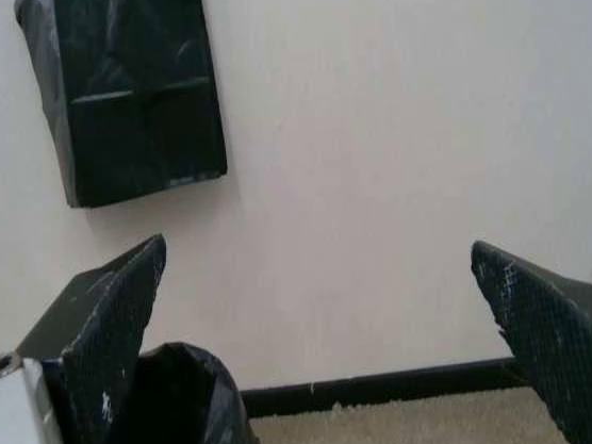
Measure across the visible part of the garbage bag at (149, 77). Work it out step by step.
Physical size ~ 27.5 cm
Edge pixels: (42, 96), (212, 66)
Size in the image = sqrt((212 - 42)**2 + (96 - 66)**2) = 173 px
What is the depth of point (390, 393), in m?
0.69
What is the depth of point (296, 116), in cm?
55.3
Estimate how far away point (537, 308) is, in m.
0.09
